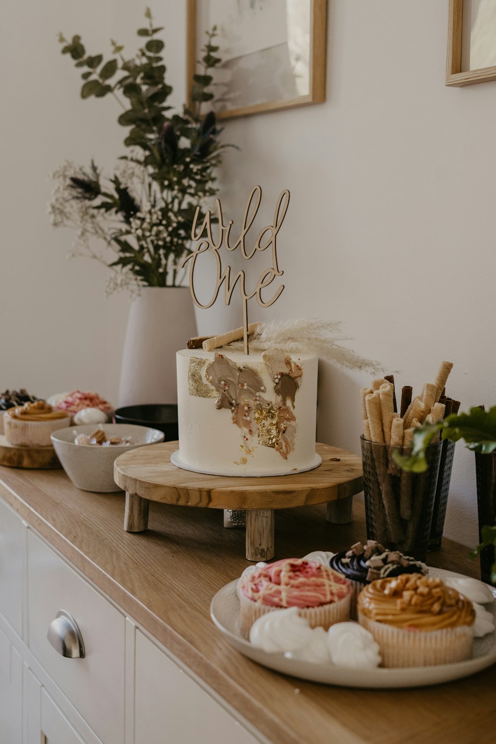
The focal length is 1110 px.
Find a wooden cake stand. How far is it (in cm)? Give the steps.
Position in the image: (234, 491)
Edge pixels: (116, 482), (359, 491)
Size in pixels = sqrt((359 - 116)**2 + (491 - 482)**2) = 243 px
Real size ~ 24.1 cm
Depth = focal length * real size / size in pixels = 1110 * 24.1 / 243 = 110.1 cm
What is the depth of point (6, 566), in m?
1.37
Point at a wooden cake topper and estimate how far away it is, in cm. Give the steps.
Position in the image: (245, 253)
Edge pixels: (245, 352), (255, 186)
Size in pixels = sqrt((255 - 245)**2 + (352 - 186)**2) = 166 px
Real size ~ 17.8 cm
Depth = focal length * real size / size in pixels = 1110 * 17.8 / 166 = 119.0 cm
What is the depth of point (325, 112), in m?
1.35
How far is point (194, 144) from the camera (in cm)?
150.7
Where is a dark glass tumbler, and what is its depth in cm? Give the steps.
Position in the image: (399, 499)
Edge pixels: (388, 446), (409, 554)
Size in pixels = sqrt((409 - 388)**2 + (554 - 446)**2) = 110 px
Real size ~ 10.6 cm
Depth = focal length * real size / size in pixels = 1110 * 10.6 / 110 = 107.0 cm
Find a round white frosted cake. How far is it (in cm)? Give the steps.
Position in the image: (247, 412)
Edge pixels: (178, 404), (315, 419)
Size in pixels = sqrt((315 - 178)**2 + (419 - 404)**2) = 138 px
Real size ~ 13.8 cm
Depth = focal length * real size / size in pixels = 1110 * 13.8 / 138 = 111.0 cm
